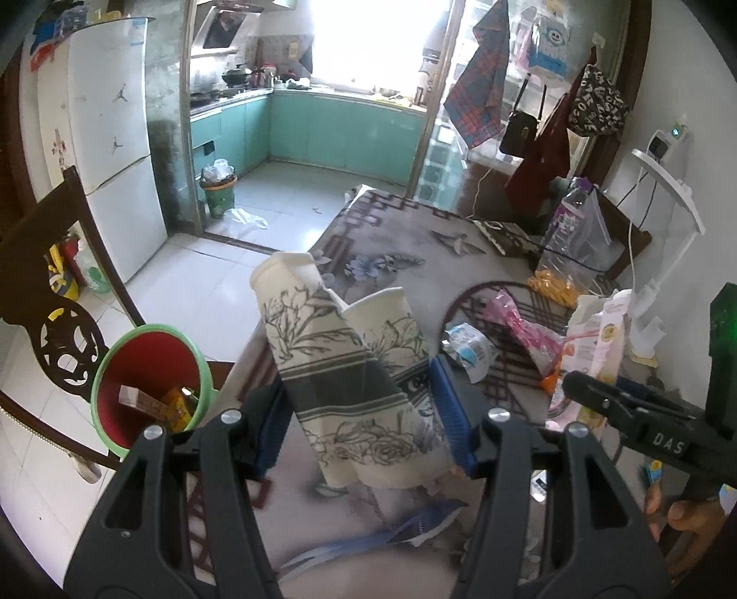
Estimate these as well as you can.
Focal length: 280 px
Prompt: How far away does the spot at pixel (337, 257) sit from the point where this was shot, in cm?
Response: The spot at pixel (337, 257) sits about 49.3 centimeters away.

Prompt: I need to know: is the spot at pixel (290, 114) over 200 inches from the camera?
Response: no

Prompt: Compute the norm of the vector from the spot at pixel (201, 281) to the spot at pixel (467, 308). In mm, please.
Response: Roughly 1391 millimeters in a straight line.

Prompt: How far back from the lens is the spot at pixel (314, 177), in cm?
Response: Depth: 241.5 centimeters.

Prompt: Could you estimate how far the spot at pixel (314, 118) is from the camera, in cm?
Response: Close to 224.7 centimeters.

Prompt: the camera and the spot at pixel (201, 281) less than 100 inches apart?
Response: yes

